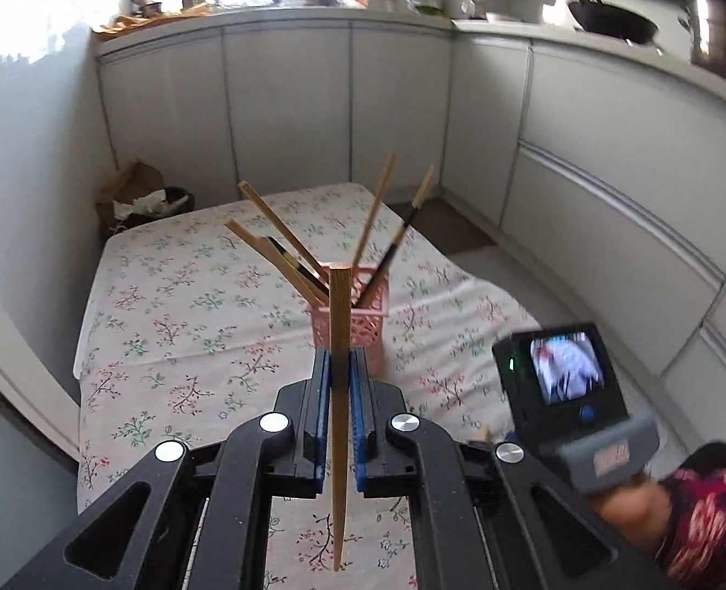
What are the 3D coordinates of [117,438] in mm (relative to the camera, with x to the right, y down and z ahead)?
(-261, 161, 267)

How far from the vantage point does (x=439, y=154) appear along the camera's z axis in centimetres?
125.0

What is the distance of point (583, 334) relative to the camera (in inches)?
8.03

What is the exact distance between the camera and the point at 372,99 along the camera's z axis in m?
1.006

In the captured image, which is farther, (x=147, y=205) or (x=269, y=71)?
(x=269, y=71)

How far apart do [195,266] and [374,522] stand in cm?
45.5

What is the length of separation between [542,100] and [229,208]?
0.871m

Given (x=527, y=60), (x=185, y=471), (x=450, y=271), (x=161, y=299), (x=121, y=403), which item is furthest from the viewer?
(x=527, y=60)

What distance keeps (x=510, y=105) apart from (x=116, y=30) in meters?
1.218

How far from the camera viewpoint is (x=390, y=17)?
2.688 ft

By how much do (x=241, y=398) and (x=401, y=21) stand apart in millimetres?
1169

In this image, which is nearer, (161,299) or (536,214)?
(161,299)

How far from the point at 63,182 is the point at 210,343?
0.541m

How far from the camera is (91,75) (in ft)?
1.799

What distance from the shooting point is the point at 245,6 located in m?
1.010

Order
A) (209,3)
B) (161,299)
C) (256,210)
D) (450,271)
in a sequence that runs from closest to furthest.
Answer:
(161,299)
(450,271)
(256,210)
(209,3)

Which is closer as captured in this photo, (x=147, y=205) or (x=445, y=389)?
(x=445, y=389)

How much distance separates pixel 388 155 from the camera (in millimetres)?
1172

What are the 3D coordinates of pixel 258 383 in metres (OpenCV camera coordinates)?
(-0.114, 0.099, 0.352)

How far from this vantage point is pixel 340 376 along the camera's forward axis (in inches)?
4.59

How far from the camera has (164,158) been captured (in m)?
0.853

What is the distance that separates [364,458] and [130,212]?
83.1cm

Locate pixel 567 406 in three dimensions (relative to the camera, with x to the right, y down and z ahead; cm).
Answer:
(12.2, 6.7, 16.5)
